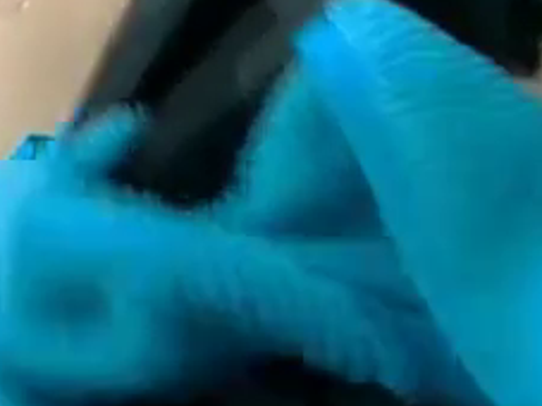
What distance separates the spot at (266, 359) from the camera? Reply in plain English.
The camera is 0.088 metres from the spot at (266, 359).
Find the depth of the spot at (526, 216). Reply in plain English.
0.082 metres from the camera.
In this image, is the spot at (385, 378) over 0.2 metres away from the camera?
No
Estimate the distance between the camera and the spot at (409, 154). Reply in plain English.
Estimated at 0.082 metres.
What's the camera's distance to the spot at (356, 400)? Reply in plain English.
Roughly 0.087 metres.
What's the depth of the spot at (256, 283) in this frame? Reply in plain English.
It's 0.084 metres away.
